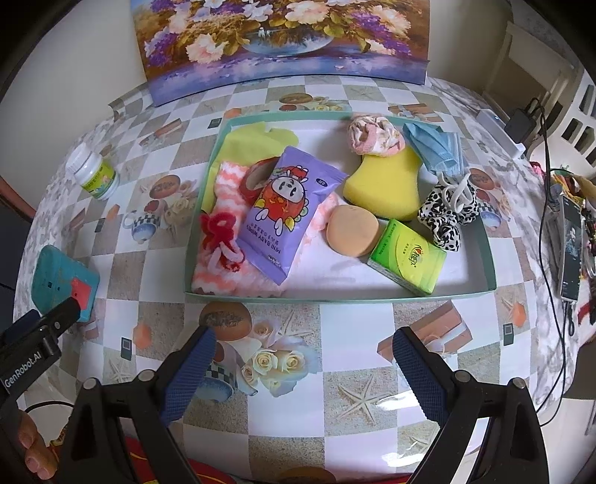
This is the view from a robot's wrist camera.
[request] For this image, determine the depth of the purple cartoon packet. Use centimetres.
[reply] About 17.3 cm
[request] Please report the distance between the lens and the green tray. Use centimetres.
[reply] About 19.4 cm
[request] Kindly provide the distance between the green tray seen at (476,227) and the purple cartoon packet seen at (276,224). Use centimetres.
[reply] About 21.1 cm
